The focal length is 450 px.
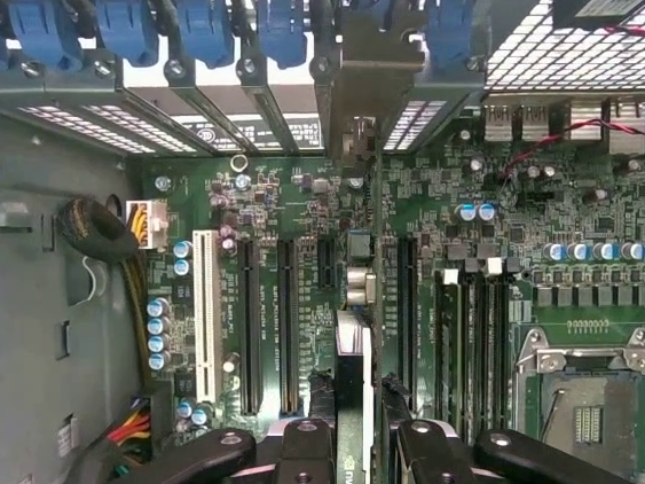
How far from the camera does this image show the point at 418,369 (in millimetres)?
233

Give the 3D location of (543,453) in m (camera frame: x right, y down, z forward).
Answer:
(0.046, 0.044, 0.091)

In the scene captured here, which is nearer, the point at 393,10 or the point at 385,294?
the point at 393,10

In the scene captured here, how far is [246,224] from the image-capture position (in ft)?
0.773

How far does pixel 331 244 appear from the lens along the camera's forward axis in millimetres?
227

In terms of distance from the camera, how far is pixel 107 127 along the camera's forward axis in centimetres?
17.0

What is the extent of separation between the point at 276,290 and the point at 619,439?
0.197 meters

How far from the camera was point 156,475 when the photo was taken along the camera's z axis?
8.5 cm

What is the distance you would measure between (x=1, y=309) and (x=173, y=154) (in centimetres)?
10.8

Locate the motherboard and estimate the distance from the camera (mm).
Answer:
[520, 233], 231 mm

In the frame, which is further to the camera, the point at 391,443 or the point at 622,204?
the point at 622,204

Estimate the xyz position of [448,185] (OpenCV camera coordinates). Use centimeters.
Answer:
(6.5, -2.9, 23.2)

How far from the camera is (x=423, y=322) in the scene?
0.233 meters

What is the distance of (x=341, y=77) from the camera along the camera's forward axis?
0.406 feet

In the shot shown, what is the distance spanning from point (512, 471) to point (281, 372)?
6.20 inches

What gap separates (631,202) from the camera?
0.750ft

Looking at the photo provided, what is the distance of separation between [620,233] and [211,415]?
23.4cm

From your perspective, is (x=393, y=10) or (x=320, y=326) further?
(x=320, y=326)
